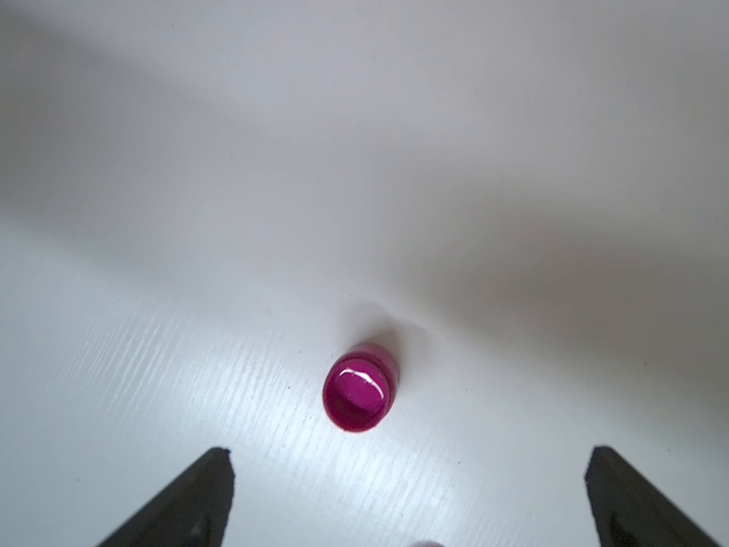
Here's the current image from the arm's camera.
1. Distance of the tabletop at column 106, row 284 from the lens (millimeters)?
~215 mm.
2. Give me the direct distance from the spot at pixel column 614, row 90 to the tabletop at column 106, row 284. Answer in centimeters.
~29.3 cm.
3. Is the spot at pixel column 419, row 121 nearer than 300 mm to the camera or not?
Yes.
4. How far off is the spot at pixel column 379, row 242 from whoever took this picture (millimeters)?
~195 mm.
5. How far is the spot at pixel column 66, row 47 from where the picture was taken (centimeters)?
~22.3 cm.
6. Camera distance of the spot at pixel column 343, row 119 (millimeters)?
~199 mm.
